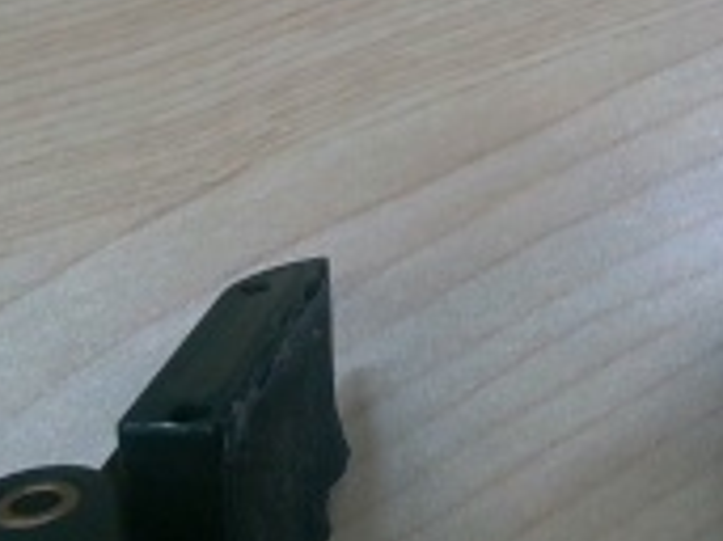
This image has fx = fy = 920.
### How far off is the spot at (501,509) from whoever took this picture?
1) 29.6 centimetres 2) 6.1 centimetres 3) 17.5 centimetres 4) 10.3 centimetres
4

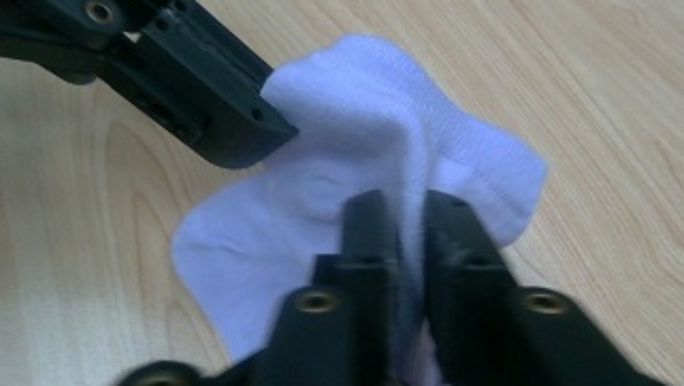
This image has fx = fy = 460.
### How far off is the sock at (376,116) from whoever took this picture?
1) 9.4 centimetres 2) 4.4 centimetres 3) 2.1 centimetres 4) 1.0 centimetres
1

